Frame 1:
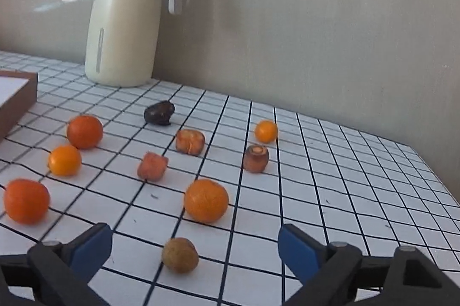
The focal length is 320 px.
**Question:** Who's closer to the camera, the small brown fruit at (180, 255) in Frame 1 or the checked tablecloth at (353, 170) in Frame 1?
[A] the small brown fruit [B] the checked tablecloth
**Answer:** A

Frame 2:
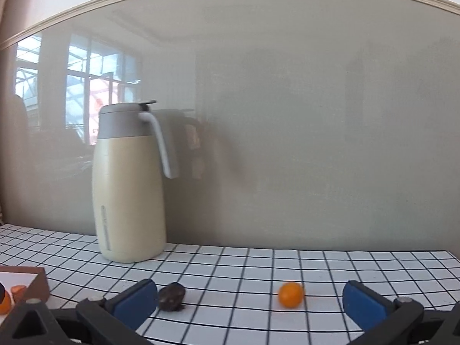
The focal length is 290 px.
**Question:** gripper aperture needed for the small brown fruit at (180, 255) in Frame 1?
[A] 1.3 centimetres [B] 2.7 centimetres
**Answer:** B

